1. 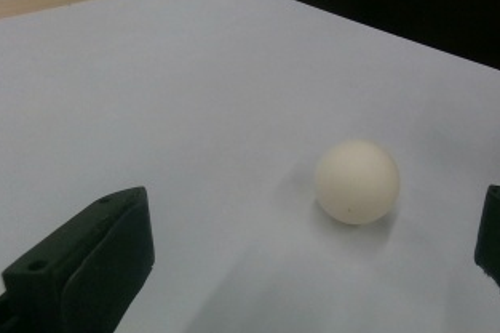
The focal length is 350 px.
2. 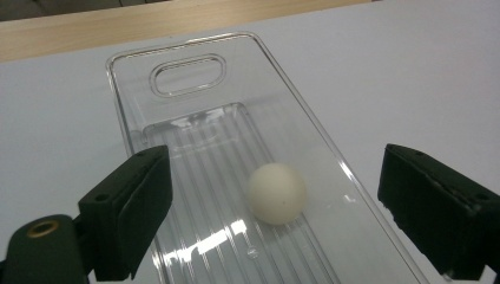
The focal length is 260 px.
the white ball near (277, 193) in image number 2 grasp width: 3.7cm
